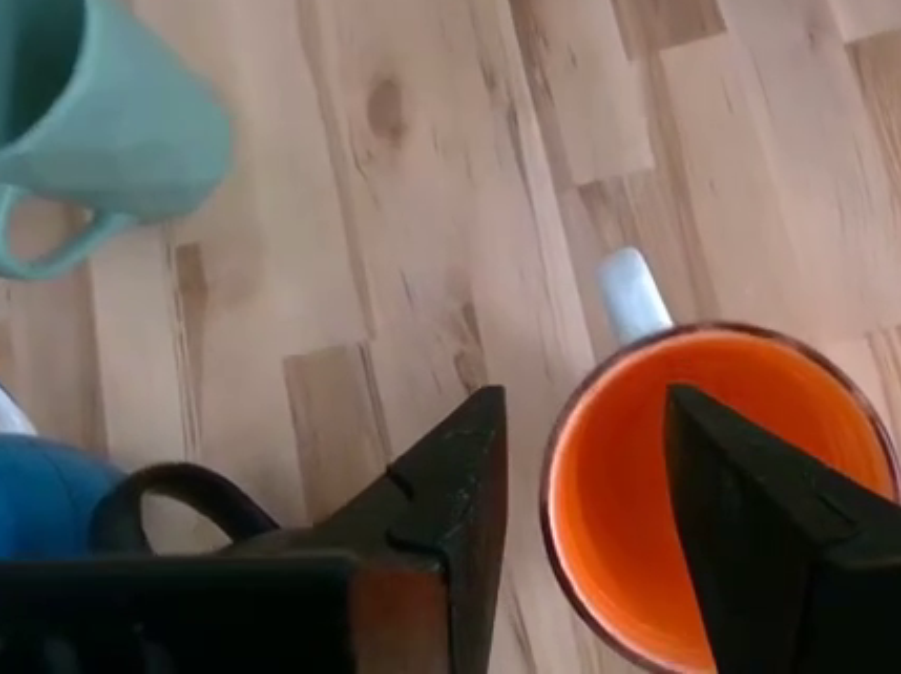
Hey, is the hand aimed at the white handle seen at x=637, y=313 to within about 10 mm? No
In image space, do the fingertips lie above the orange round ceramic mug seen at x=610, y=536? Yes.
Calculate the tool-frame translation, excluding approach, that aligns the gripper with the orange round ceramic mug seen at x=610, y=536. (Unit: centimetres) Shift 1.1 cm to the right and 6.7 cm down.
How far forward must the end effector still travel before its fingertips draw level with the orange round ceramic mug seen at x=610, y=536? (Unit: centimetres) Around 5.3 cm forward.
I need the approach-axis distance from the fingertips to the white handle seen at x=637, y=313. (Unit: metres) 0.079 m forward.
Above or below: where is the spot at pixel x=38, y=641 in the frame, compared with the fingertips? In the frame, the spot at pixel x=38, y=641 is below the fingertips.
